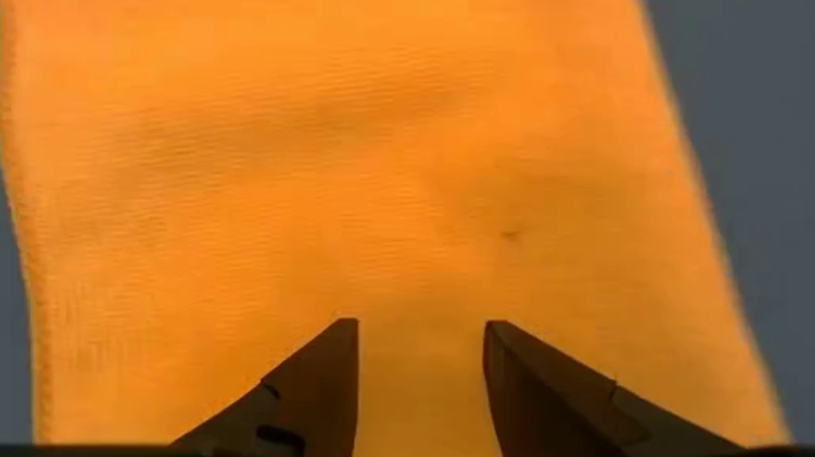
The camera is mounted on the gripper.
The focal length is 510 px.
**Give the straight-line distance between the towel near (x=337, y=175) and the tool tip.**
4.6 cm.

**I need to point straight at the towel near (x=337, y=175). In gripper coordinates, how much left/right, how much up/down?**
Left by 1.8 cm, up by 2.9 cm.

